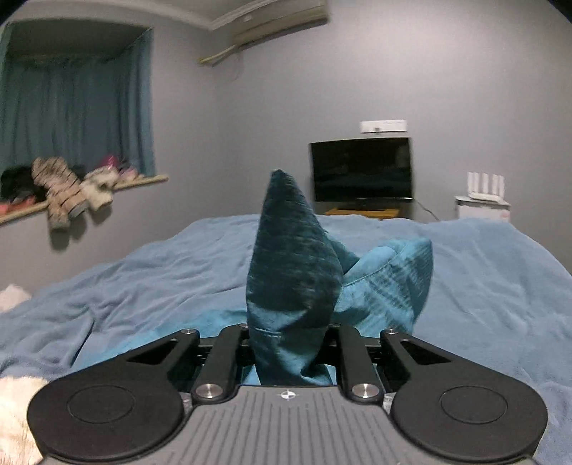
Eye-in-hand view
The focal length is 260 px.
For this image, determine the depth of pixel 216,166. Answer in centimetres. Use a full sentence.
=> Pixel 216,166 appears at a camera distance of 262.5 cm.
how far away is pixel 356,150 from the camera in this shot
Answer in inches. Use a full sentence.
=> The z-distance from the camera to pixel 356,150 is 68.0 in.
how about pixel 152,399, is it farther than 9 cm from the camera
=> No.
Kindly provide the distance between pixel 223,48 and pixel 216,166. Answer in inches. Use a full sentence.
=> The 3D distance between pixel 223,48 and pixel 216,166 comes to 55.6 in.
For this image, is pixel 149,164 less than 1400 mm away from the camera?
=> No.
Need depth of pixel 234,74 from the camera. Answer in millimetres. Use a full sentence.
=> Along the camera's viewing axis, pixel 234,74 is 2339 mm out.
